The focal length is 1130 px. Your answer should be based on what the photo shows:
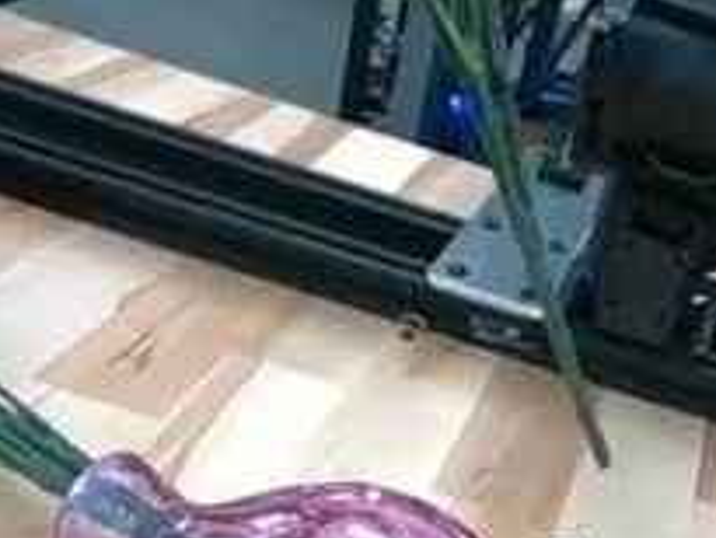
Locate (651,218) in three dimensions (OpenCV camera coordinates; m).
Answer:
(0.110, -0.021, 0.425)

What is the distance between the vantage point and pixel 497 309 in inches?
17.81

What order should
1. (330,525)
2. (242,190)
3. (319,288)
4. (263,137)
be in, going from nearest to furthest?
(330,525)
(319,288)
(242,190)
(263,137)

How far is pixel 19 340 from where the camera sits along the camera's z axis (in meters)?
0.419

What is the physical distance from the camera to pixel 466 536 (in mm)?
303

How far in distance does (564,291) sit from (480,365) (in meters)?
0.050

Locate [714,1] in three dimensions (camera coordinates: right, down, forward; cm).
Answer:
(12.1, -9.3, 38.6)

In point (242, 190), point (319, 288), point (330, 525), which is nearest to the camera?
point (330, 525)

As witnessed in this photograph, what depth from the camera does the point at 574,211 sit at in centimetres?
54.0

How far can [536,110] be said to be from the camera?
2287 millimetres

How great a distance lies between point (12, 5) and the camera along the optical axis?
3141 mm

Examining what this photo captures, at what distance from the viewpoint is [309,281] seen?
478mm

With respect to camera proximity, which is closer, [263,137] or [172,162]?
[172,162]

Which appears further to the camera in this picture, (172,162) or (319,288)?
(172,162)

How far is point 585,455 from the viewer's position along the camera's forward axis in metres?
0.402

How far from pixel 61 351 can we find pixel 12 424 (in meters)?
0.070

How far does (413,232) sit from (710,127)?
0.162m

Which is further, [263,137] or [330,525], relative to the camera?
[263,137]

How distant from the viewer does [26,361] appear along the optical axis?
40.7cm

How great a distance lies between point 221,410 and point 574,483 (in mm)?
120

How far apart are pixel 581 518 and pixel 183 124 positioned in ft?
1.040

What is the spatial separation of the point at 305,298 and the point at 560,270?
0.344 ft

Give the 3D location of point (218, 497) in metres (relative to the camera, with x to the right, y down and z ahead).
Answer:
(-0.040, 0.069, 0.357)
